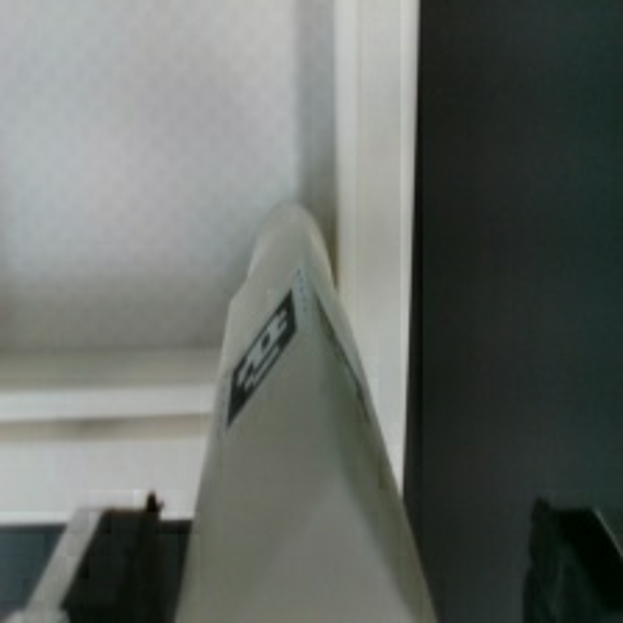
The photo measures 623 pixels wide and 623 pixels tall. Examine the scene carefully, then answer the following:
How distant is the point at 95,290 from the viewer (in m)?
0.186

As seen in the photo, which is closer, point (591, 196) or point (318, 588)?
point (318, 588)

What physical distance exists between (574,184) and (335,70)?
108 mm

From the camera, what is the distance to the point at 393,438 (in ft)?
0.578

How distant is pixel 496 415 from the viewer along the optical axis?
0.680ft

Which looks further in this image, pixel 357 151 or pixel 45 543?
pixel 45 543

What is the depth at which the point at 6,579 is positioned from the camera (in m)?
0.207

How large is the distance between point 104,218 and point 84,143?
1.8cm

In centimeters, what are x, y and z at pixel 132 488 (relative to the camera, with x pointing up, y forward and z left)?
(-4.0, 17.4, 7.2)

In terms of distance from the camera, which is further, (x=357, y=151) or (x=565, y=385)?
(x=565, y=385)

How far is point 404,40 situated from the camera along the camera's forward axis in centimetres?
15.2

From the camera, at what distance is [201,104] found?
17.6cm

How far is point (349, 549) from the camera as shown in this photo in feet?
0.206

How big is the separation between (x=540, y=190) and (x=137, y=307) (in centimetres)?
17.6

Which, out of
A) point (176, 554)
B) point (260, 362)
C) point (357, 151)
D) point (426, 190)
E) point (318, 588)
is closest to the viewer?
point (318, 588)

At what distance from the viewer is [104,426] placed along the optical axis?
0.170m

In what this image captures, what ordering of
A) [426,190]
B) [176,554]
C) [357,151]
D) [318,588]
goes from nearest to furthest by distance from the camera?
[318,588] < [357,151] < [426,190] < [176,554]

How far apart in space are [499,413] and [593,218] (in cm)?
6.3

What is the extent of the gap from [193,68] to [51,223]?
69 mm

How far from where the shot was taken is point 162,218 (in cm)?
18.3

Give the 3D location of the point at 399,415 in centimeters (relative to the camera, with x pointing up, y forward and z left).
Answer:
(-2.4, 17.5, -3.3)

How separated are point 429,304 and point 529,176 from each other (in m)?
0.052

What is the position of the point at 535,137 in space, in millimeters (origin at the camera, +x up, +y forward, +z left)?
(40, 187, -93)
